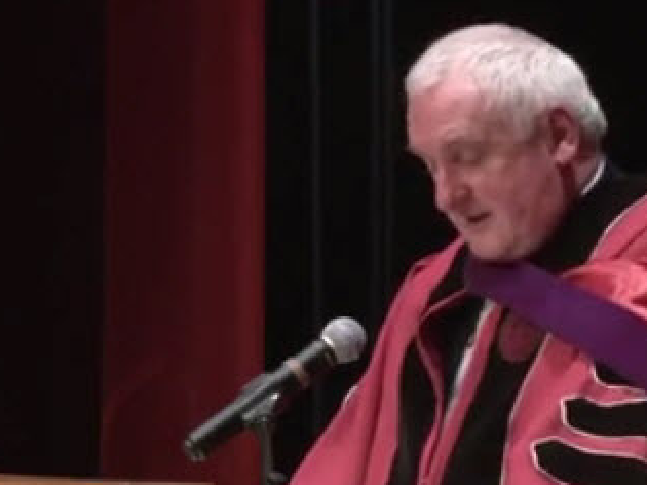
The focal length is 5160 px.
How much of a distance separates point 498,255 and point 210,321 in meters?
4.94

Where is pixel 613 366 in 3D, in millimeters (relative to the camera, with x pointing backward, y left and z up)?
(-6667, -374, -161)

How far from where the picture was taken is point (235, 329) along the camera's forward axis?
11856mm

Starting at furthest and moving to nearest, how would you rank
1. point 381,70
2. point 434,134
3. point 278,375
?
point 381,70 → point 434,134 → point 278,375

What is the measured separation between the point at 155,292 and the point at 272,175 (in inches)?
26.1

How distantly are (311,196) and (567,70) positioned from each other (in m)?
4.75

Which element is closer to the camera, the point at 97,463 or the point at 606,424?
the point at 606,424

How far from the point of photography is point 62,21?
13.4 meters

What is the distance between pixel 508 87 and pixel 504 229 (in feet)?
0.75

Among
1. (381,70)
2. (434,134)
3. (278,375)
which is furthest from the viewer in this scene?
(381,70)

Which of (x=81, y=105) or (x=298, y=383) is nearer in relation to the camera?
(x=298, y=383)

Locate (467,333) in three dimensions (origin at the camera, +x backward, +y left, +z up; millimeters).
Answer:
(-7399, -206, -131)

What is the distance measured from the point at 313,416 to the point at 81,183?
6.07 feet

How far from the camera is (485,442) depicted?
707 cm

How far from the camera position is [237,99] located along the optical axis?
1177 cm

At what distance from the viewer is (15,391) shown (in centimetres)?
1370

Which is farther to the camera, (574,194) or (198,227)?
(198,227)

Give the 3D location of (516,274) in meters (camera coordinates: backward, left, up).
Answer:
(-7.03, -0.26, -0.04)

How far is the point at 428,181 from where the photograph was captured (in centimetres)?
1173

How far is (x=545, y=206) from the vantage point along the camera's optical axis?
7082 mm

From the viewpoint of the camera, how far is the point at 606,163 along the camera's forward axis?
728 cm

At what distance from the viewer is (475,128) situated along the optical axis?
682cm

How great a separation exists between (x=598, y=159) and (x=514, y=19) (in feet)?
14.1
